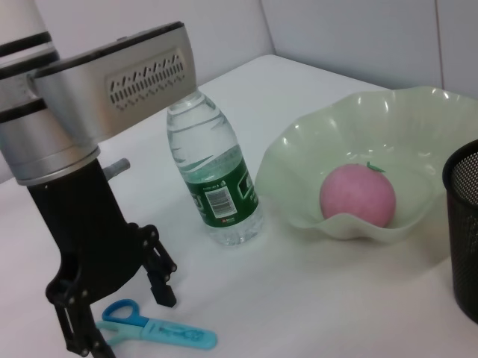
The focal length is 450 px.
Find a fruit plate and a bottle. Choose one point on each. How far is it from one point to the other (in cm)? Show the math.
Fruit plate: pixel (404, 130), depth ≈ 47.1 cm
Bottle: pixel (205, 148), depth ≈ 38.5 cm
Difference in the image plane ≈ 20.1 cm
Depth difference = 47.1 - 38.5 = 8.6 cm
Distance = √(difference in the image plane² + depth difference²) = √(20.1² + 8.6²) = 21.9 cm
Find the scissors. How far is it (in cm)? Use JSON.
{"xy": [133, 327], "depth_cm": 38.7}
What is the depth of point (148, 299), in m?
0.42
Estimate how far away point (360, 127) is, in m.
0.49
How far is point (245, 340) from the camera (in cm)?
34.9
